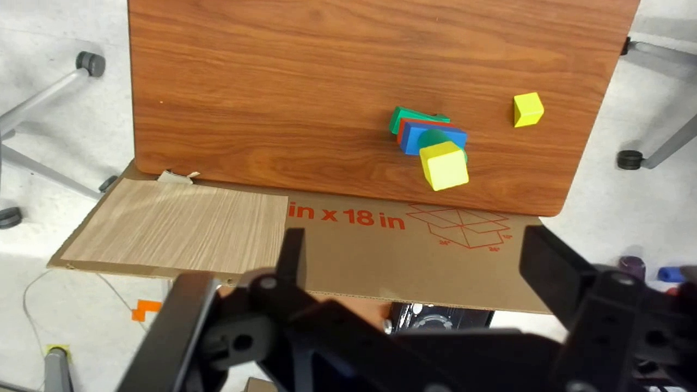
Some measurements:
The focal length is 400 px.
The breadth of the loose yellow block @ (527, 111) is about 4 centimetres.
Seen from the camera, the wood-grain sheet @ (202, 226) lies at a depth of 48 centimetres.
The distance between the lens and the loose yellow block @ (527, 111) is 50 centimetres.
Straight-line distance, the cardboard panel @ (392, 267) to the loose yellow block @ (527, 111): 26 centimetres.
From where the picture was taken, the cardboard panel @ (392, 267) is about 48 centimetres away.
